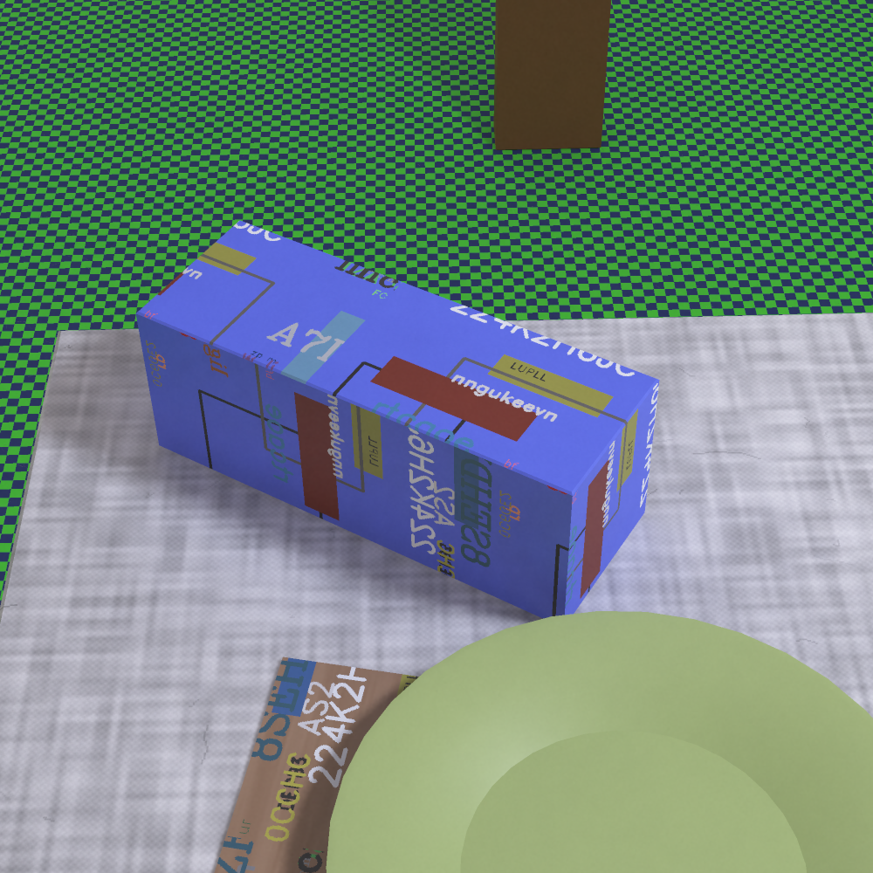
> Quick one: the spot at x=496, y=254 nearer the lens than the spot at x=219, y=388? Write 1 for yes and 0 for no.
0
> Quick one: the spot at x=385, y=802 nearer the lens than the spot at x=693, y=78? Write 1 for yes and 0 for no.
1
> What distance separates the box located at x=402, y=416 from the camera?
60.2 centimetres.
> Say the depth of the spot at x=650, y=598.
63.5 centimetres.
> what depth is the spot at x=341, y=442 at
62.6 centimetres.
> how far away is the spot at x=749, y=750 from the camera in this shot
57.5 centimetres.
> Using depth, how far is the spot at x=385, y=802 from the box located at x=402, y=416?
13.6 centimetres.
